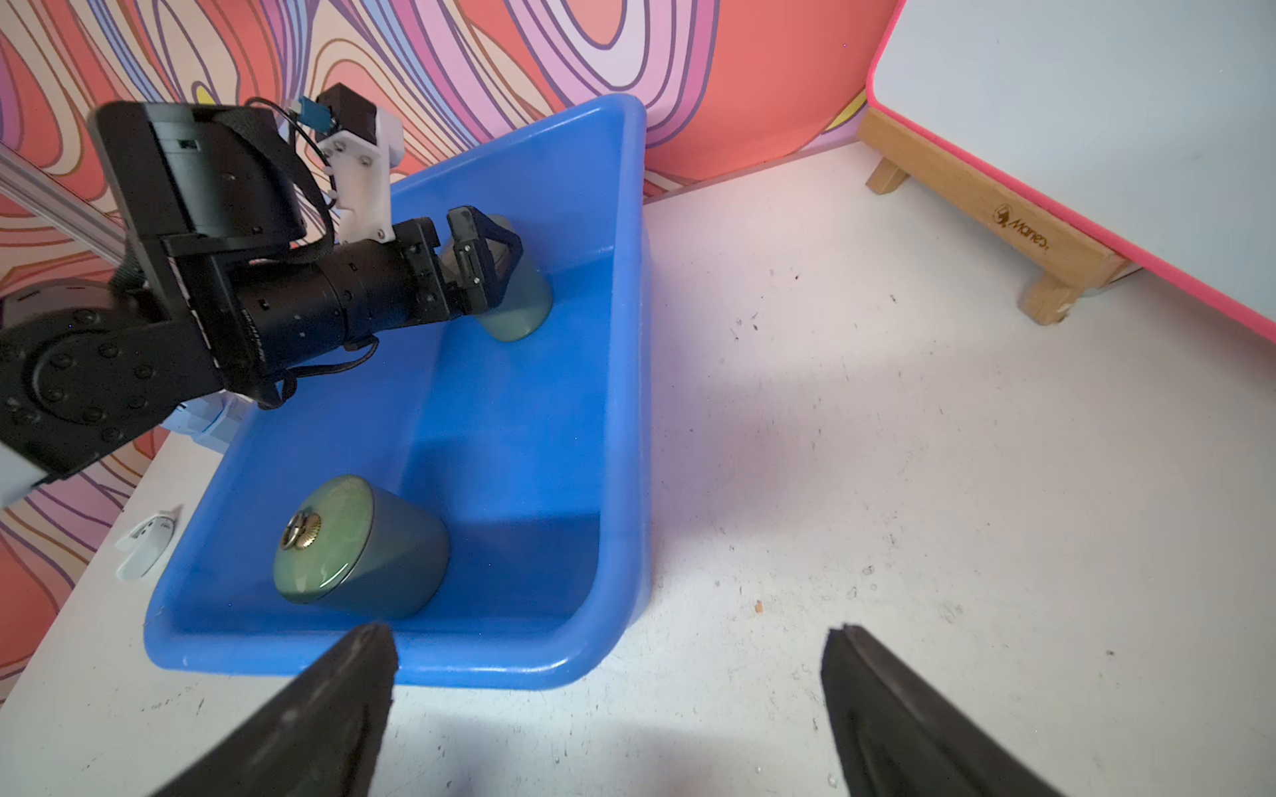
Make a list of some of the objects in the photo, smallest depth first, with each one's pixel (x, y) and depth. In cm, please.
blue plastic bin: [532, 452], 38.1 cm
white plastic device: [145, 542], 49.8 cm

